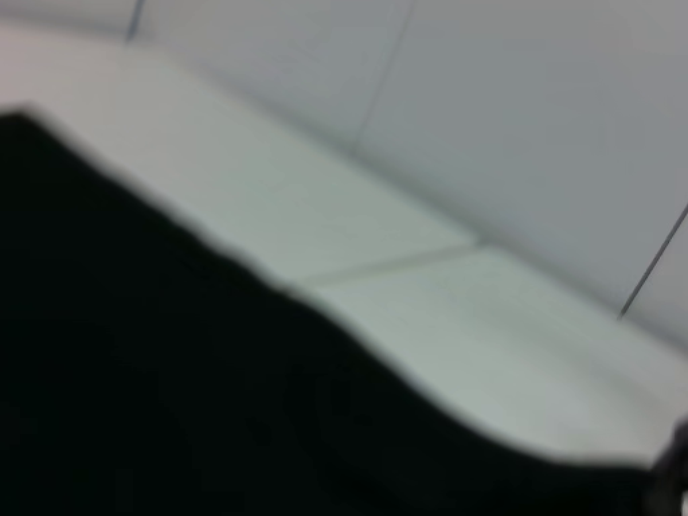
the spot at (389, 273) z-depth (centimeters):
77.6
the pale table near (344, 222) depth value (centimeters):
85.9
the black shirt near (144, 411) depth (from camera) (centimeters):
41.7
